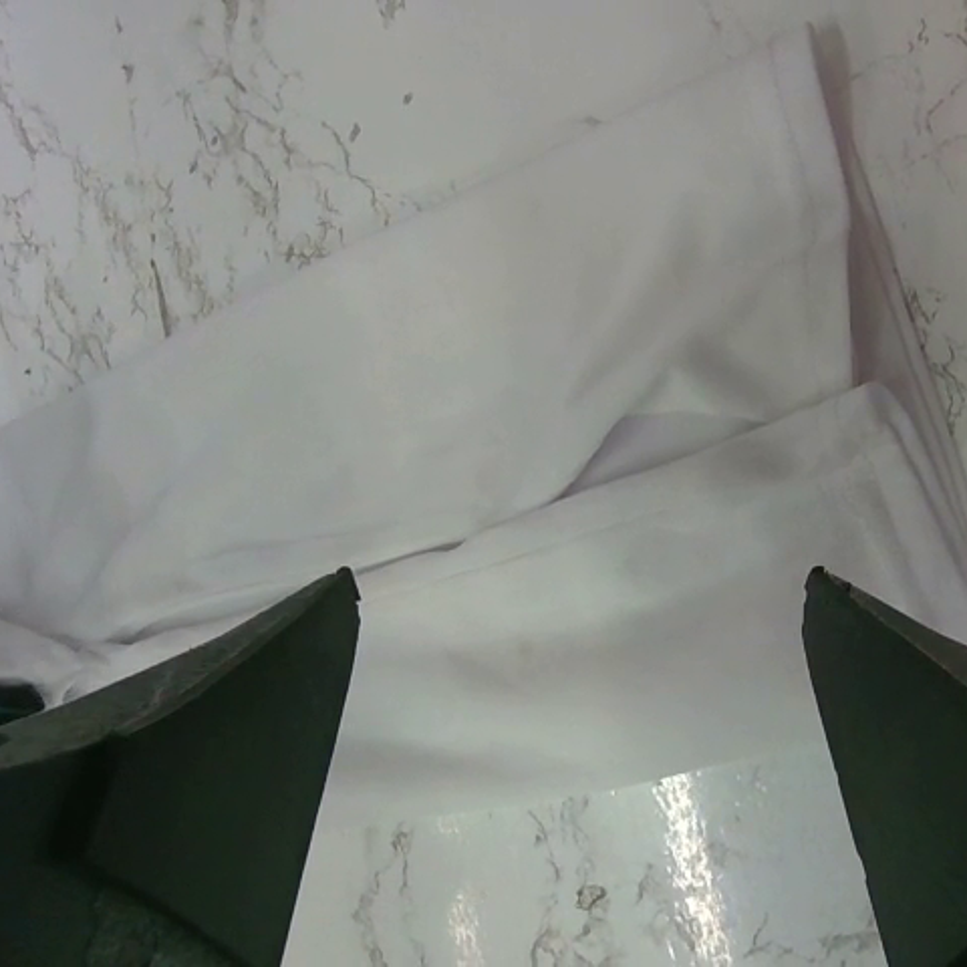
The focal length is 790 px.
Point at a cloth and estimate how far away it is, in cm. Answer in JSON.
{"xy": [559, 407], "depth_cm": 27.3}
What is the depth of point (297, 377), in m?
0.322
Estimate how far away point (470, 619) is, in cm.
28.6
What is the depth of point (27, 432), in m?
0.397
